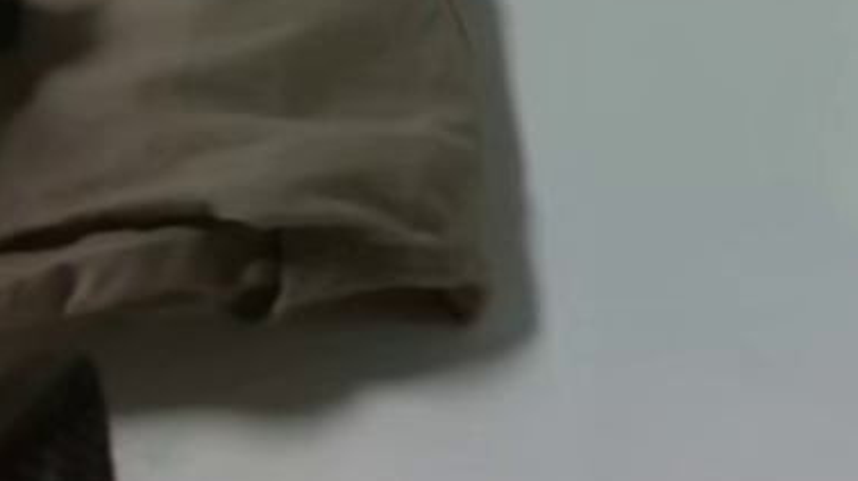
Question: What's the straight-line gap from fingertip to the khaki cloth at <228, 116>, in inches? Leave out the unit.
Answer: 12

